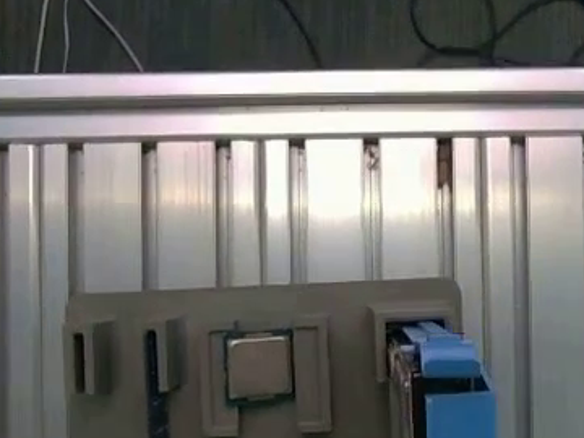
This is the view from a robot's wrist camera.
camera-to-disk located at 448,409 distance: 7.1 inches
3D dist the disk located at 448,409 to the surface at 59,85: 11.2 inches
3D distance between the surface at 354,419 and the surface at 360,156: 5.5 inches
the surface at 502,88 camera range: 13.6 inches
